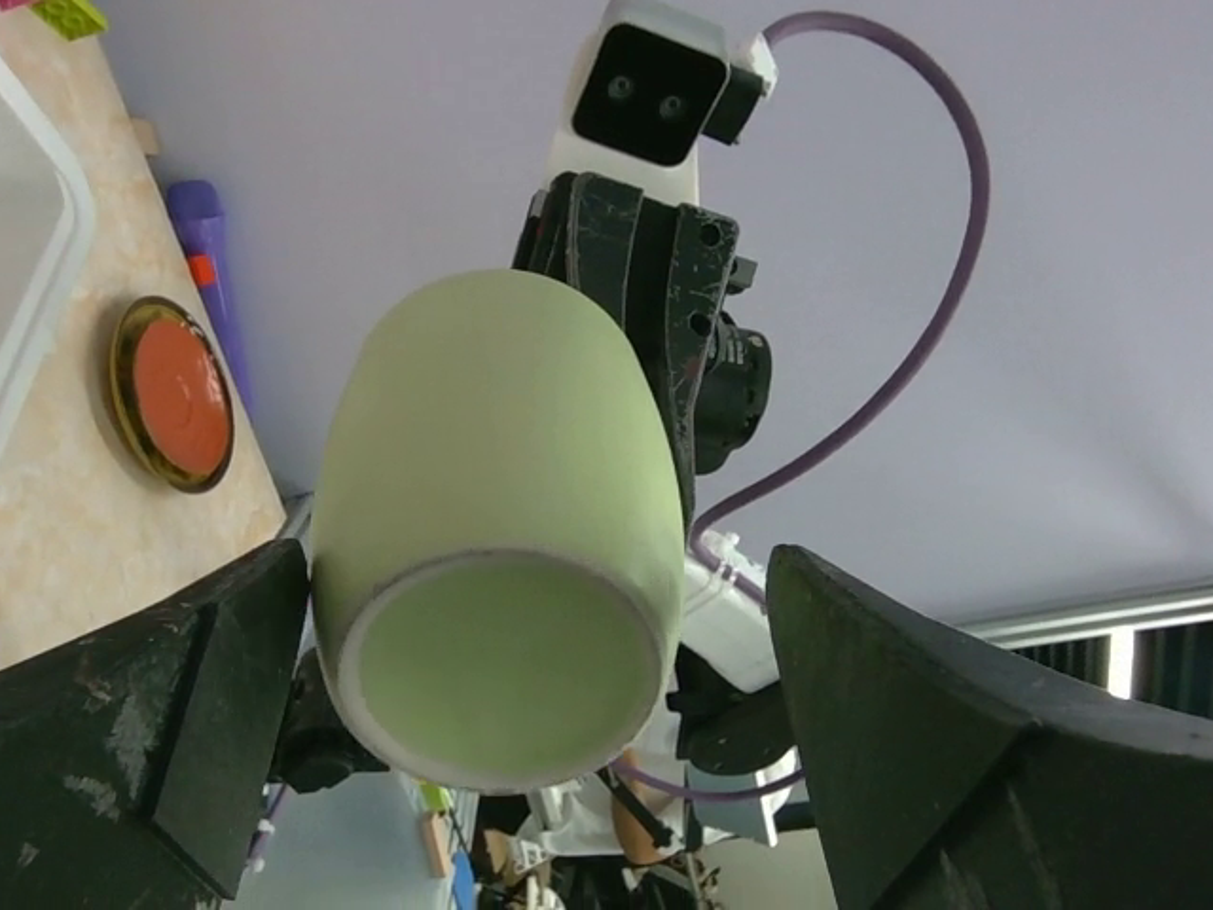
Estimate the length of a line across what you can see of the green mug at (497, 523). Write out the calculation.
True size: about 10.1 cm
Opposite edges: (497, 272), (497, 791)
Apparent size = 791 - 272 = 519 px
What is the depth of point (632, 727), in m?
0.14
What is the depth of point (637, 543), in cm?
13.3
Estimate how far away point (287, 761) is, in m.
0.53
